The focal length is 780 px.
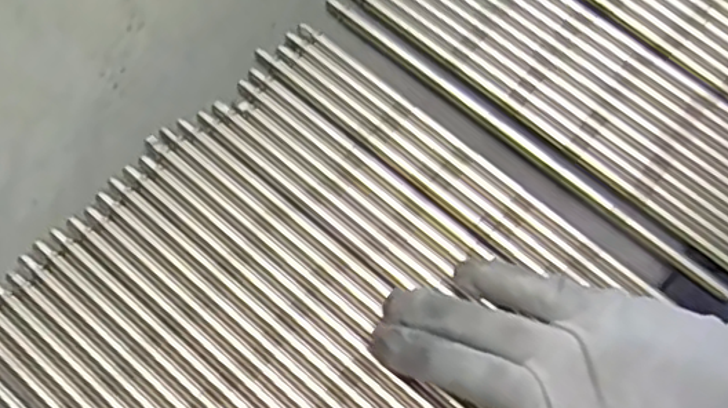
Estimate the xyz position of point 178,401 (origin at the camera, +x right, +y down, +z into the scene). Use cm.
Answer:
(-7.3, 7.8, 30.9)

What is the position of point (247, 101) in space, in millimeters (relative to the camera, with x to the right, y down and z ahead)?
(-53, -47, 358)

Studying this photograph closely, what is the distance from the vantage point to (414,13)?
0.376 metres

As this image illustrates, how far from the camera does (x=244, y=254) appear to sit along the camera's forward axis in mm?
330

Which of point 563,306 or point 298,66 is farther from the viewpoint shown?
point 298,66

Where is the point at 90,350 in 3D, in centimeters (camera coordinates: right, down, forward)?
(-11.0, 5.9, 31.7)

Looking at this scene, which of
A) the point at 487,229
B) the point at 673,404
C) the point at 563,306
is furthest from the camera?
the point at 487,229

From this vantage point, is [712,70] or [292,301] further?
[712,70]

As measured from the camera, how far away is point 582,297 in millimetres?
298

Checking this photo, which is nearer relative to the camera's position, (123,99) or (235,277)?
(235,277)

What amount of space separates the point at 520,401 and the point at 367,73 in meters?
0.164

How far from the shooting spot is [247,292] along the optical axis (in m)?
0.324

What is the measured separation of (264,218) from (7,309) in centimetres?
11.0

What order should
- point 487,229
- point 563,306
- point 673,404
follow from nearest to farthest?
point 673,404 → point 563,306 → point 487,229

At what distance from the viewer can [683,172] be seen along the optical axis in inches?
13.43

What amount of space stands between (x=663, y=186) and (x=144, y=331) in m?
0.231

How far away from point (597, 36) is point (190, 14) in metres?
0.197

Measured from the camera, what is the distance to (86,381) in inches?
12.29

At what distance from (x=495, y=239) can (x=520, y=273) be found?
25 millimetres

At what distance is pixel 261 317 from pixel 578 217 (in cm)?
14.3

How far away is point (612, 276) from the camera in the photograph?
1.066 ft

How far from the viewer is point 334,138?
1.148 ft

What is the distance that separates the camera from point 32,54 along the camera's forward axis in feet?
1.215
